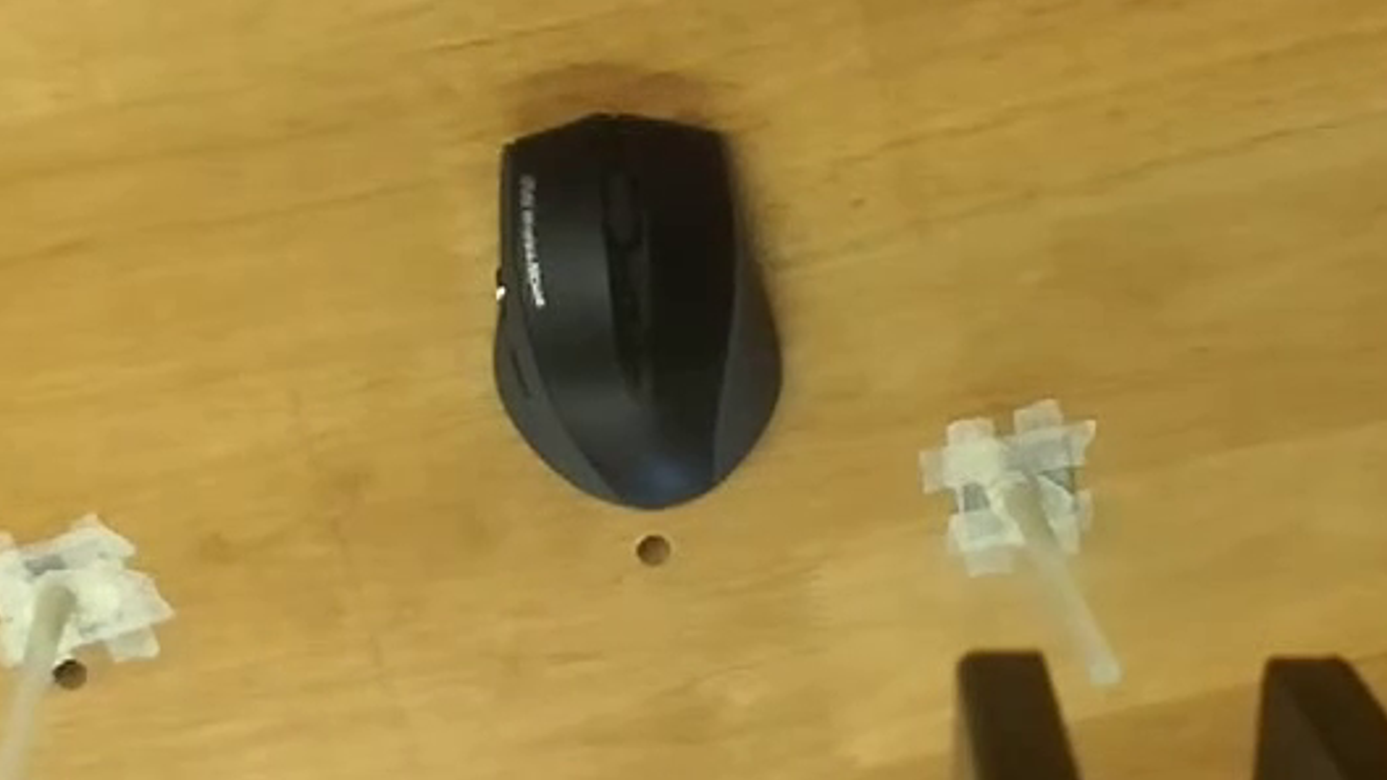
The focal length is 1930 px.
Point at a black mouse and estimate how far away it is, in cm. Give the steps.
Location: (634, 298)
Opposite edges: (637, 119), (637, 505)
Size in the image = 505 - 119 = 386 px
Actual size: about 9.5 cm
Depth = focal length * actual size / size in the image = 1930 * 9.5 / 386 = 47.5 cm
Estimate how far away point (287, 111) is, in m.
0.455
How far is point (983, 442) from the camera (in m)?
0.518
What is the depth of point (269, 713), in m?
0.532
